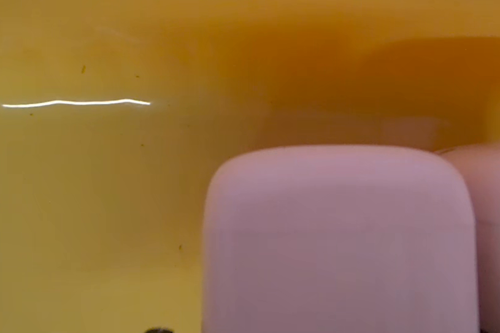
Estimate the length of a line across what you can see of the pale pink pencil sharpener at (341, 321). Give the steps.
True span ≈ 5.1 cm
Edges: (203, 321), (477, 321)
Span in the image = 477 - 203 = 274 px
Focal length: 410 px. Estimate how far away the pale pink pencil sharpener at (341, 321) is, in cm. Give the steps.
Depth = focal length · true span / span in the image = 410 · 5.1 / 274 = 7.6 cm
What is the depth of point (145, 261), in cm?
14.1
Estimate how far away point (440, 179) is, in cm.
8.2
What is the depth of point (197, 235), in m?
0.145
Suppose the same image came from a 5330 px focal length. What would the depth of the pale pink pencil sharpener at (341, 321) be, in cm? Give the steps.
Depth = focal length · true span / span in the image = 5330 · 5.1 / 274 = 99.2 cm
